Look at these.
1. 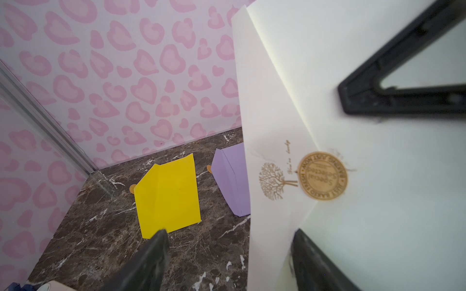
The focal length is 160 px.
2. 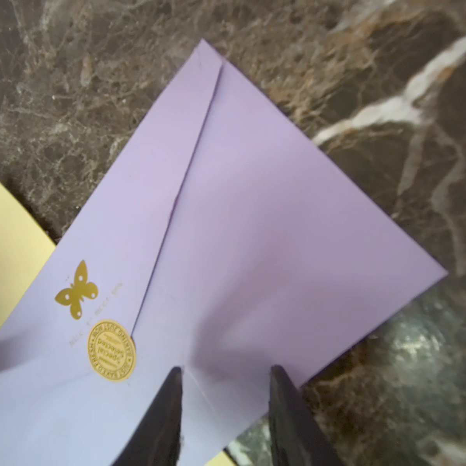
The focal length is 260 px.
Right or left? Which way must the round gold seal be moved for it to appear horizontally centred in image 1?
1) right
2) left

2)

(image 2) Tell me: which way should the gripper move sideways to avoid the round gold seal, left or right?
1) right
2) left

1)

